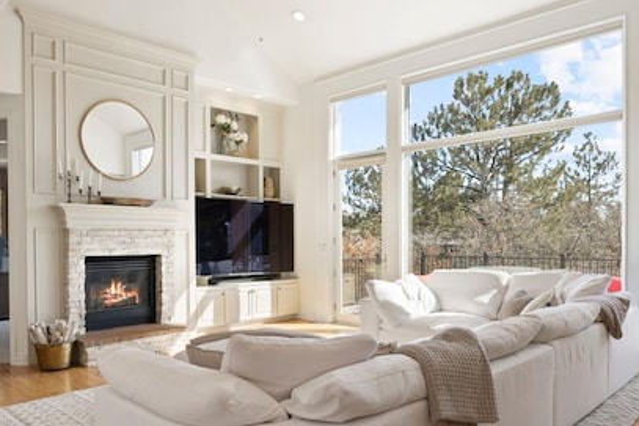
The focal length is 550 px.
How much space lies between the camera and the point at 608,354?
376 centimetres

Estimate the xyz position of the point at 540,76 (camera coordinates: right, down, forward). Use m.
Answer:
(2.20, -1.35, 5.75)

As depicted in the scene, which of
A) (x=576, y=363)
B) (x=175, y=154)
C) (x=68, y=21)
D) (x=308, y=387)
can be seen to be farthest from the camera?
(x=175, y=154)

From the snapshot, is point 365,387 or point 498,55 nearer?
point 365,387

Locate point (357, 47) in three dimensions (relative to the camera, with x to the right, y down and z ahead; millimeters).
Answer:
(432, -1966, 6734)

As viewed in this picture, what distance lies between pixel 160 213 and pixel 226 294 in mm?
1520

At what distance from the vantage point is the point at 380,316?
510cm

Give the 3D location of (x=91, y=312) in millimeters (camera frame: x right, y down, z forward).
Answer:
(-2284, 991, 5251)

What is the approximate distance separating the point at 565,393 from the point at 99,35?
16.6ft

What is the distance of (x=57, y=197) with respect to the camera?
4.99 metres

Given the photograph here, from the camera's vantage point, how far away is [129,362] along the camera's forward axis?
6.55ft

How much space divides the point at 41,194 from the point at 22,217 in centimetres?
27

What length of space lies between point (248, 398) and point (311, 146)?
240 inches

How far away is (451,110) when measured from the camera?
250 inches

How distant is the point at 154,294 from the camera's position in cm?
581

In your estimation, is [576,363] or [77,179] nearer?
[576,363]

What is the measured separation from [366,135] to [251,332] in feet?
17.7

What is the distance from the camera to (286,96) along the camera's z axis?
24.7ft

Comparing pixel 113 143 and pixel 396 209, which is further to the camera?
pixel 396 209

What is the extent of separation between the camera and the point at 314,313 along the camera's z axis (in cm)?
741

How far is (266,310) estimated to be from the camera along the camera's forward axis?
7.18 meters

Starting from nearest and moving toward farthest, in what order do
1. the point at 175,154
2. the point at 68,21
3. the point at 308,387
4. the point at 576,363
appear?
the point at 308,387 → the point at 576,363 → the point at 68,21 → the point at 175,154

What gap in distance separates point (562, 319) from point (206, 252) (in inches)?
172
